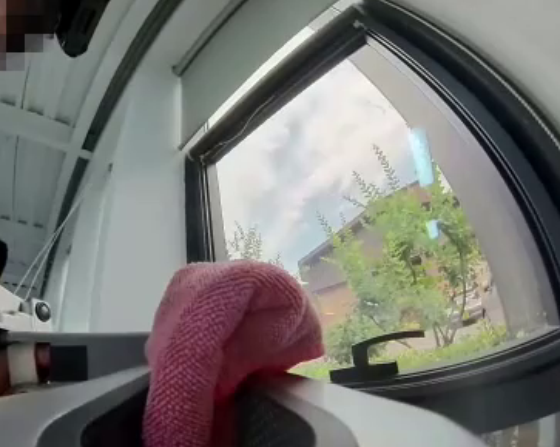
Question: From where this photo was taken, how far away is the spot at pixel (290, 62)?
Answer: 62 cm

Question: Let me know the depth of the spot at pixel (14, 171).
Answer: 134 cm

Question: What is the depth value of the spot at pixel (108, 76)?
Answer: 106 cm

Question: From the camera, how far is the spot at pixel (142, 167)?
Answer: 62 cm

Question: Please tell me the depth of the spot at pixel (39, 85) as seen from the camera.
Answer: 99 cm

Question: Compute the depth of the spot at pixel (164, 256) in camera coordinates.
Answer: 55 cm

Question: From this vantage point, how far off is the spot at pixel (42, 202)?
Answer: 177 cm

